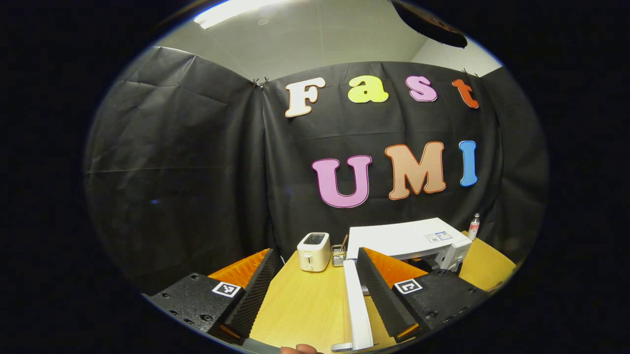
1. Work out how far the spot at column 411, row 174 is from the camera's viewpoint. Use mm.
The spot at column 411, row 174 sits about 669mm away.
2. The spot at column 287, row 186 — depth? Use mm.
The camera is 875mm from the spot at column 287, row 186.
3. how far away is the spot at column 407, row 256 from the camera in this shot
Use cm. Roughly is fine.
That's 34cm.
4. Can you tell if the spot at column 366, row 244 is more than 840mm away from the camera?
no
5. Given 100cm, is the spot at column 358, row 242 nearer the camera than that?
yes
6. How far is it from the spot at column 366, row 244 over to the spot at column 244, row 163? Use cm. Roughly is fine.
70cm or so.
